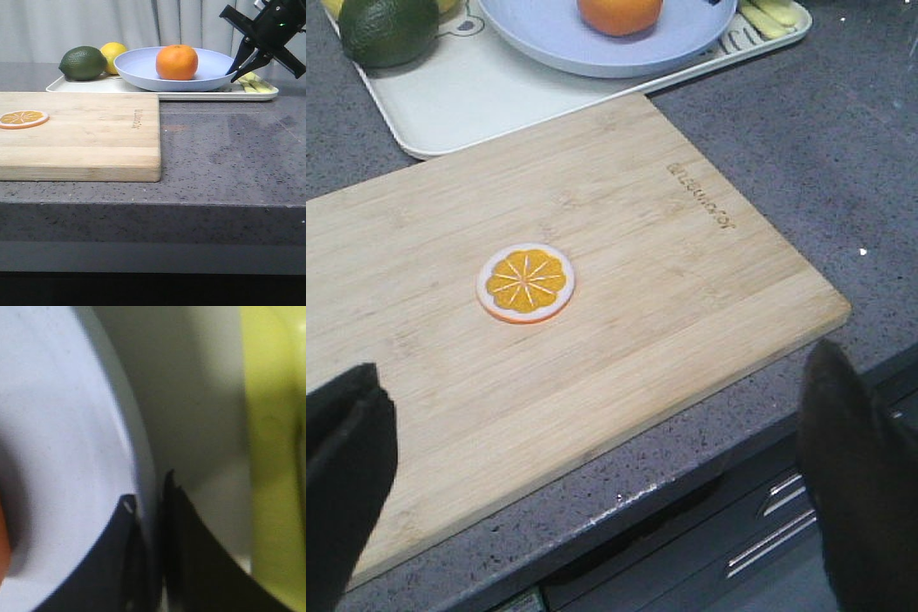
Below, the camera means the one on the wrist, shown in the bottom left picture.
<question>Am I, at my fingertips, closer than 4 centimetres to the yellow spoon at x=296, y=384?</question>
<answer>No.</answer>
